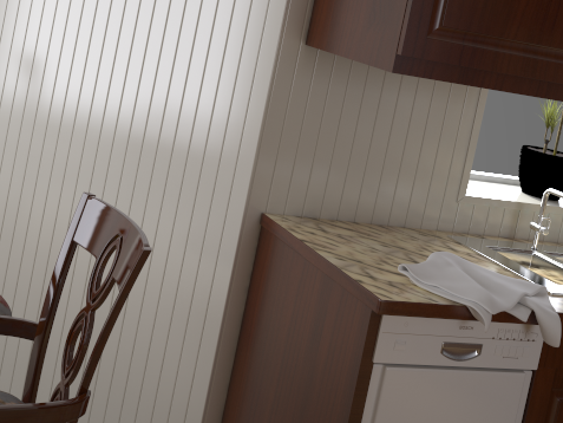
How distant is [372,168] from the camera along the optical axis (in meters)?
2.82

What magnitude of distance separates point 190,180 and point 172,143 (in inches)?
4.4

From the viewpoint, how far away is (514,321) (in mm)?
2337

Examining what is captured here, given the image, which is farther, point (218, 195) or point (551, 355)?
point (218, 195)

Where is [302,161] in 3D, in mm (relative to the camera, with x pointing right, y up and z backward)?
(55, 130, -2723)

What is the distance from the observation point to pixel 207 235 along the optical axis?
2.76 m

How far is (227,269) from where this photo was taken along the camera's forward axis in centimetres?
273

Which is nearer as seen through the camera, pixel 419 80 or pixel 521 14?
pixel 521 14

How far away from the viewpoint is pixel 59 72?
3.01m

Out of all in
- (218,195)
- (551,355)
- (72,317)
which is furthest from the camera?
(72,317)

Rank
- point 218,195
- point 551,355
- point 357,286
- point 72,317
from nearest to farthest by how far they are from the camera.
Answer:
point 357,286 < point 551,355 < point 218,195 < point 72,317

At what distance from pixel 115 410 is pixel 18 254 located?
550mm

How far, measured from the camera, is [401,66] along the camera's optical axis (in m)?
2.26

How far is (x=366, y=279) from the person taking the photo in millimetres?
2305

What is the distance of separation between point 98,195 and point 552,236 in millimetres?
1320

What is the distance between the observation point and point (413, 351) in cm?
228

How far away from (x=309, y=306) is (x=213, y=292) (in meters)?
0.39

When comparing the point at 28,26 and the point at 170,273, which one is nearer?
the point at 170,273

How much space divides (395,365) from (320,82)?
2.53 feet

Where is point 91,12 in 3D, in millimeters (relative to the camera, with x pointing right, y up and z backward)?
(-544, 564, -2926)

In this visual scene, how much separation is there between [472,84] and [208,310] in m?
0.92

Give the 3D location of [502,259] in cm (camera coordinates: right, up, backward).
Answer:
(56, -12, -275)

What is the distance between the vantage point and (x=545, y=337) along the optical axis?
2.32m
